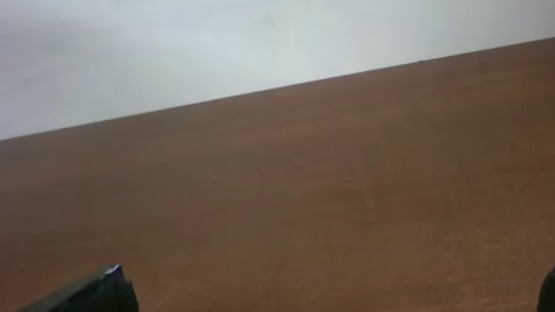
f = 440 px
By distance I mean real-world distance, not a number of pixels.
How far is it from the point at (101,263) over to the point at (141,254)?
roughly 35 mm
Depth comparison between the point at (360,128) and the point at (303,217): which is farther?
The point at (360,128) lies farther out.
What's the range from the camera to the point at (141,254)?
It's about 402 mm away.
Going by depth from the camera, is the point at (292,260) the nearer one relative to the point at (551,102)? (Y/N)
Y.
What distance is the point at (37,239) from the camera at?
Around 466 mm.
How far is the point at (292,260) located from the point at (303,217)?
Around 48 mm.
